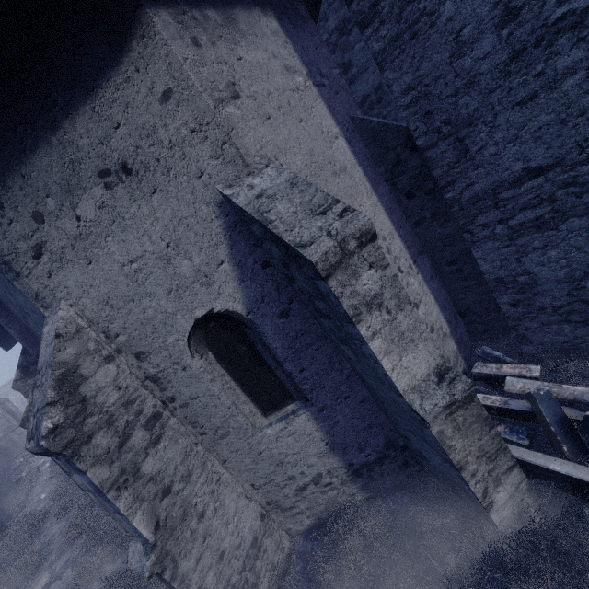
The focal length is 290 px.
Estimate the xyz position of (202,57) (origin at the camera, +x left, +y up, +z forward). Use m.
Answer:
(0.98, 2.51, 3.12)

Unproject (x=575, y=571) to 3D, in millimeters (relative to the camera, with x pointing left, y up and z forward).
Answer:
(-2528, -2495, 2648)

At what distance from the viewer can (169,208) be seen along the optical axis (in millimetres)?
3398

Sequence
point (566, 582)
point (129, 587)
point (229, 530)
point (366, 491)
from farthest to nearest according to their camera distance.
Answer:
point (129, 587) > point (366, 491) > point (229, 530) > point (566, 582)

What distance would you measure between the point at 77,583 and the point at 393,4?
12971 millimetres

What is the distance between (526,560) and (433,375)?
6.78ft

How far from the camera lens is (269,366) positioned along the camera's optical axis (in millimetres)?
4164

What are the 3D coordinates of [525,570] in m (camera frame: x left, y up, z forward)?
(-2.32, -2.78, 2.97)

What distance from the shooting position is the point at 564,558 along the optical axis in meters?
2.82

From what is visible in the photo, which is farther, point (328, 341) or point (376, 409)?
point (376, 409)

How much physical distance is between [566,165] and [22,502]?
2334 centimetres

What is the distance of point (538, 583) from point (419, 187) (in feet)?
16.4

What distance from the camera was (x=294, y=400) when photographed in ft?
14.1

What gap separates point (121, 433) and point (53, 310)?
1816 millimetres

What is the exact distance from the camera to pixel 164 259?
359 centimetres

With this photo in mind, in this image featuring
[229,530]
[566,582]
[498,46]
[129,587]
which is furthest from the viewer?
[129,587]

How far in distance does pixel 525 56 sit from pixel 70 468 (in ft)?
22.3

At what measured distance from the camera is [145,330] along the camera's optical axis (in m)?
3.91

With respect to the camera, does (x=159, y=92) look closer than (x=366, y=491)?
Yes

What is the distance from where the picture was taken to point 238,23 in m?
3.58

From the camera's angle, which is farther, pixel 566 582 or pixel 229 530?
pixel 229 530

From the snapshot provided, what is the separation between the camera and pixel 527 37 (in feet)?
10.1

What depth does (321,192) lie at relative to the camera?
293 centimetres
